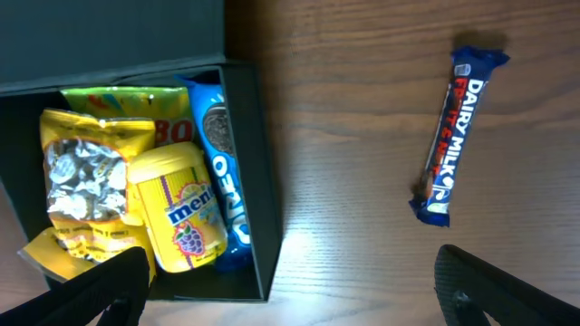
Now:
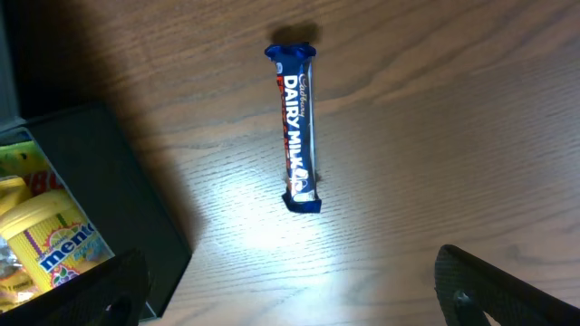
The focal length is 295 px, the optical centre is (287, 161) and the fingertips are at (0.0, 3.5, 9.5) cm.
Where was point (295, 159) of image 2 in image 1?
[448, 167]
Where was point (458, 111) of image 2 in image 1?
out of view
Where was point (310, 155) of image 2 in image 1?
[457, 166]
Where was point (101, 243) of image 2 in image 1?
[217, 209]
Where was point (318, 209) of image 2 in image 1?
[446, 224]
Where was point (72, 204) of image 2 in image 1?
[201, 160]
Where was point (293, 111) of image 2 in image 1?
[465, 117]
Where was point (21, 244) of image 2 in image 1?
[154, 190]
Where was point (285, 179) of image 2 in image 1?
[415, 185]
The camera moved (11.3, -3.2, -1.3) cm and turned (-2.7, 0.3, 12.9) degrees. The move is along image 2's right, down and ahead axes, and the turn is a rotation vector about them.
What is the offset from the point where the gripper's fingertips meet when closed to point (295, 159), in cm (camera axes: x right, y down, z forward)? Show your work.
Same point in image 1: (448, 167)
Lens distortion: small
Corrected for the turn = (448, 167) rotated by (2.7, -0.3, -12.9) degrees = (442, 117)
Disparity in x = 442 - 295 = 147 px
Pixels from centre = 442 - 287 = 155 px
Depth = (focal length × move right - pixels from centre × move ahead) / disparity = (295 × 11.3 - 155 × (-1.3)) / 147 = (3333.5 - (-201.5)) / 147 = 3535 / 147 = 24.0 cm
Right of the camera = (x - centre x) × depth / focal length = (295 - 287) × 24.0 / 295 = 0.7 cm
Down from the camera = (y - centre y) × depth / focal length = (159 - 161) × 24.0 / 295 = -0.2 cm
Offset = (right, down, depth) - fingertips = (0.7, -0.2, 24.0) - (0.0, 3.5, 9.5) = (0.7, -3.7, 14.5) cm
Between the fingers? no
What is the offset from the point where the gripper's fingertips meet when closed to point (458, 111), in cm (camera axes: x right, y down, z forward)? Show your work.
Same point in image 1: out of view, so can't triangulate
Estimated depth ≈ 24.5 cm
Right of the camera = (x - centre x) × depth / focal length = (458 - 287) × 24.5 / 295 = 14.2 cm
Down from the camera = (y - centre y) × depth / focal length = (111 - 161) × 24.5 / 295 = -4.2 cm
Offset = (right, down, depth) - fingertips = (14.2, -4.2, 24.5) - (0.0, 3.5, 9.5) = (14.2, -7.7, 15.0) cm
Between the fingers? no
